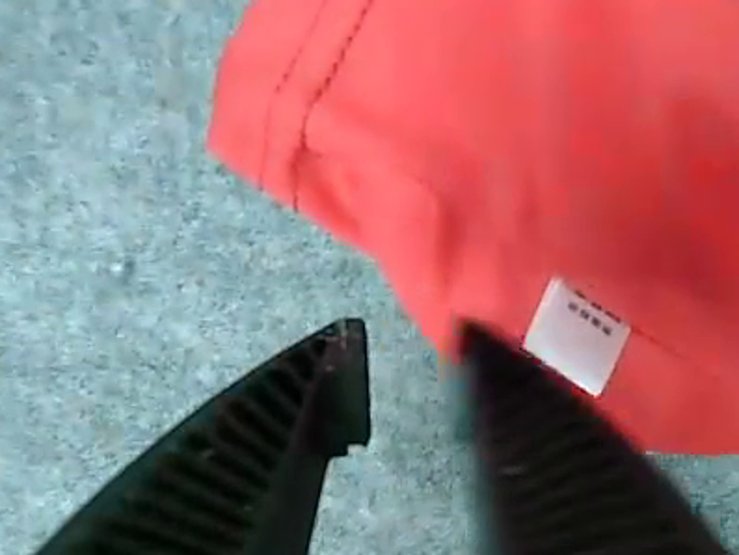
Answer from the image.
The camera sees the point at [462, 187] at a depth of 6.0 inches.
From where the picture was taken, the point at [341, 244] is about 6.6 inches away.
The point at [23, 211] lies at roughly 6.6 inches from the camera.
